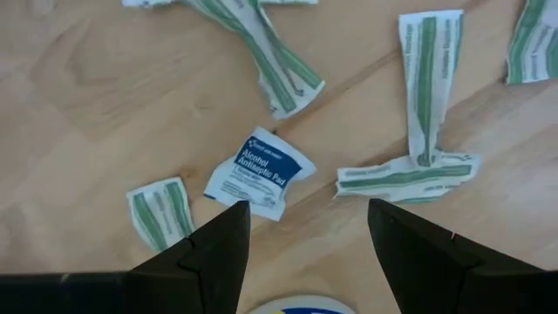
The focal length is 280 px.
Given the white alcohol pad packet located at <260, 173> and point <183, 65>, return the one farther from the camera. It would be the white alcohol pad packet located at <260, 173>.
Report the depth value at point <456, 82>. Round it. Roughly 15 cm.
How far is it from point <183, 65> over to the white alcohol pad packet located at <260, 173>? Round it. My estimate is 7 cm.
